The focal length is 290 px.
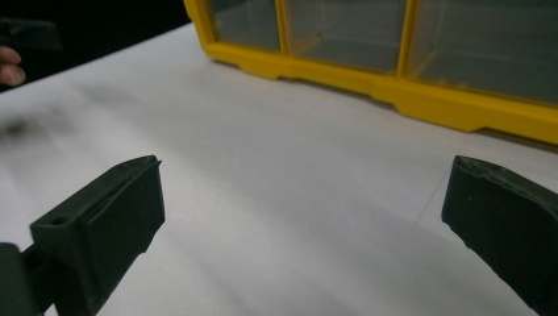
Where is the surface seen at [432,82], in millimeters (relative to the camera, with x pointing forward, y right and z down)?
(210, 114, -56)

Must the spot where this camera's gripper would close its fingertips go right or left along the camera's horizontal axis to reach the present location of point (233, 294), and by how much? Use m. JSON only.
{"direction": "left", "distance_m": 0.031}

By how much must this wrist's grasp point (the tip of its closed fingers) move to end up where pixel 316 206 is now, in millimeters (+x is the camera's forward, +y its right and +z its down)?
(60, 14, 23)

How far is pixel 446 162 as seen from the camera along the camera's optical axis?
0.186 metres

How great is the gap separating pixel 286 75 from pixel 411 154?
0.508 feet

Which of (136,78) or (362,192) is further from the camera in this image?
(136,78)

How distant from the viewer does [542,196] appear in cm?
6.4

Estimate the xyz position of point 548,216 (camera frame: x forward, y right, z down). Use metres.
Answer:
(0.061, 0.058, 0.013)

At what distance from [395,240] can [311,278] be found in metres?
0.049

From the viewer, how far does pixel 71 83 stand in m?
0.386

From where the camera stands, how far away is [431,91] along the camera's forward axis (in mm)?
207

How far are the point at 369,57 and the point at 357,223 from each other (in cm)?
14.3

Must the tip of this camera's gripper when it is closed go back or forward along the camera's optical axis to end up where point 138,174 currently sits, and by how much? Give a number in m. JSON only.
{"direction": "back", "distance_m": 0.037}

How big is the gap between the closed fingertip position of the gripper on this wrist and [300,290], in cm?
6.1

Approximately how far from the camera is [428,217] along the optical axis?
156 mm

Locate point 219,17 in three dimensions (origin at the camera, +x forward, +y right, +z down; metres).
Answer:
(0.329, -0.069, -0.162)

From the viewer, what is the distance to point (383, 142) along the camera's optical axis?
0.687ft

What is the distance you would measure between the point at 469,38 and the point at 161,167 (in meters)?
0.231

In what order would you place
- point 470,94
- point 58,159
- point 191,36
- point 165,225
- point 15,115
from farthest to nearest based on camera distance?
point 191,36, point 15,115, point 58,159, point 470,94, point 165,225

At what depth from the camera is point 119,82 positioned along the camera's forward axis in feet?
1.210

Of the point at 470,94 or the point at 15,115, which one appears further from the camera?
the point at 15,115

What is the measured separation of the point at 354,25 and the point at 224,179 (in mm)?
157

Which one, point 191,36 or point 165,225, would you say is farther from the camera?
point 191,36

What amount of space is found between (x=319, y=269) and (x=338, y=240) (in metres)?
0.020

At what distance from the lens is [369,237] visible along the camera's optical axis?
0.152 metres

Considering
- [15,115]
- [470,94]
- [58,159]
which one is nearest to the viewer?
[470,94]

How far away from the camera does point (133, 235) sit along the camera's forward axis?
0.073 meters
